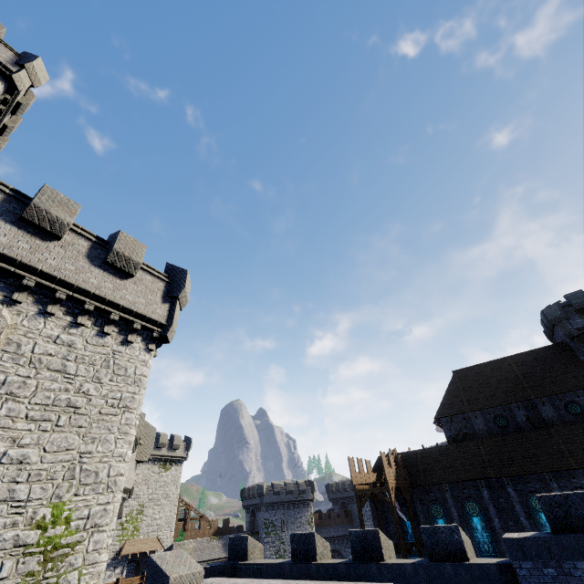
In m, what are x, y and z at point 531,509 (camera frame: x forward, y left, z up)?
(23.61, -19.37, -17.60)

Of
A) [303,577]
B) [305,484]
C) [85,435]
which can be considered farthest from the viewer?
[305,484]

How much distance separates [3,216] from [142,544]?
146 feet

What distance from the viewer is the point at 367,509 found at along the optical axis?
57906 millimetres

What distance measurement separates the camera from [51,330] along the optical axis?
34.0 ft

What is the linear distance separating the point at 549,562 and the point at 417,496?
2323 cm

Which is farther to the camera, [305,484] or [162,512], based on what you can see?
[305,484]

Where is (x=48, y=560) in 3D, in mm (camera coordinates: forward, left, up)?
(8109, 6754, -7463)

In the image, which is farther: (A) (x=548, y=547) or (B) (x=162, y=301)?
(B) (x=162, y=301)

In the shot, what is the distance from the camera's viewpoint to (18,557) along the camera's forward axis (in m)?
7.69

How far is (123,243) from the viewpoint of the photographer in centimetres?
1322

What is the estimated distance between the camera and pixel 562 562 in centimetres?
830

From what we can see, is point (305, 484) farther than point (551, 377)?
Yes

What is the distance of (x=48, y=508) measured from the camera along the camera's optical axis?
8.52 m

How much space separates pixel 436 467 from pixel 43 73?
151 feet

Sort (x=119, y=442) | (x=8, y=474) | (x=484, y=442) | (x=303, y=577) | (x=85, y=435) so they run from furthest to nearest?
(x=484, y=442) → (x=303, y=577) → (x=119, y=442) → (x=85, y=435) → (x=8, y=474)

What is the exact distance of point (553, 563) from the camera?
8391 mm

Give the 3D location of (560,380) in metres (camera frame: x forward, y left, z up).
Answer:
(28.58, -26.30, -8.62)

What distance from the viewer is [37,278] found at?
34.0 ft

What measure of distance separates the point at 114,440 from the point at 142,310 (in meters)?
5.26

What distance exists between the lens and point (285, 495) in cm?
5291

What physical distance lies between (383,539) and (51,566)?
11.1 meters

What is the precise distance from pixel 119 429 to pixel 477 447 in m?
31.5
